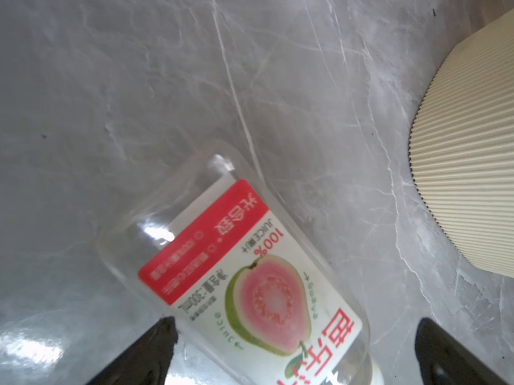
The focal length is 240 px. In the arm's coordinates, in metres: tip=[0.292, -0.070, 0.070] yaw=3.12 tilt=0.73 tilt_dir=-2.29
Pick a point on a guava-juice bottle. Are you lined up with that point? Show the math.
Guava-juice bottle: pixel (209, 249)
Spot straight below the gripper: (281, 322)
Offset right in the picture ≈ -0.030 m
Offset up in the picture ≈ 0.031 m
Picture right, in the arm's axes = (cos(yaw), sin(yaw)) = (cos(3.12), sin(3.12)) = (-1.000, 0.022)
Picture up, in the arm's axes = (-sin(yaw), cos(yaw)) = (-0.022, -1.000)
Move = offset right × picture right + offset up × picture up = -0.030 × (-1.000, 0.022) + 0.031 × (-0.022, -1.000) = (0.029, -0.032) m
Target = tip + move = (0.292, -0.070) + (0.029, -0.032) = (0.321, -0.102) m
Length of the move = √(0.029² + (-0.032)²) = 0.043 m
Lined up (within 0.02 m)? 0.043 ≥ 0.02, so no
